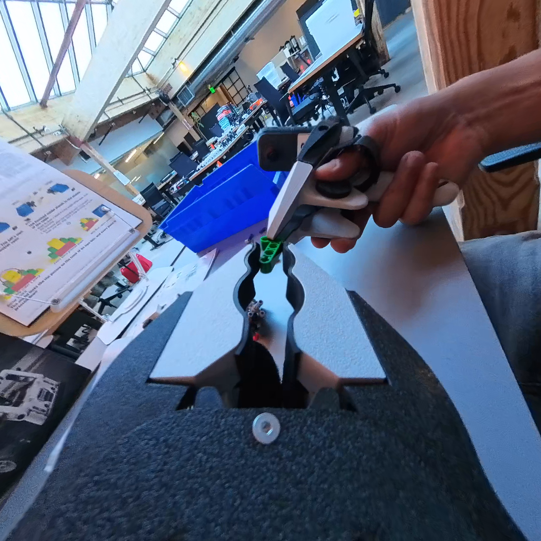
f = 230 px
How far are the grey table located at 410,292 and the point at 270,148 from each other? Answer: 20.5 centimetres
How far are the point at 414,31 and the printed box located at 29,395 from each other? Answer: 637.5 centimetres
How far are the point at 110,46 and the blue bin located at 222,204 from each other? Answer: 652.6 centimetres
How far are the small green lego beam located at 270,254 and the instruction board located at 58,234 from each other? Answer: 54.4 centimetres
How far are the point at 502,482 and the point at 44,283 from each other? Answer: 61.7 centimetres
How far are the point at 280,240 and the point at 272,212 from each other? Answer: 2.1 centimetres
